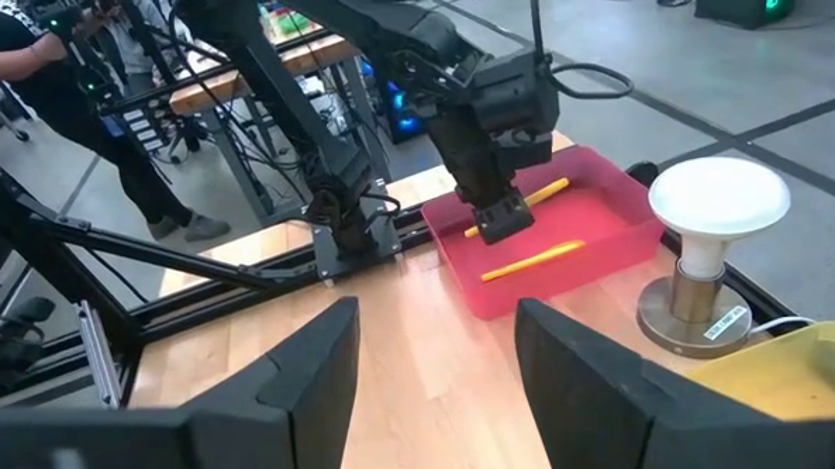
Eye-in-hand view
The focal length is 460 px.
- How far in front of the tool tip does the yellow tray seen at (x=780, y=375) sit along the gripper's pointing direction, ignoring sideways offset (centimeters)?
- Approximately 23.5 centimeters.
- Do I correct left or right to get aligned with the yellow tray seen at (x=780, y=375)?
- Right.
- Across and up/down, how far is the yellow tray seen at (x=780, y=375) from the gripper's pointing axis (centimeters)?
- Right: 33.1 centimeters, then down: 18.4 centimeters.
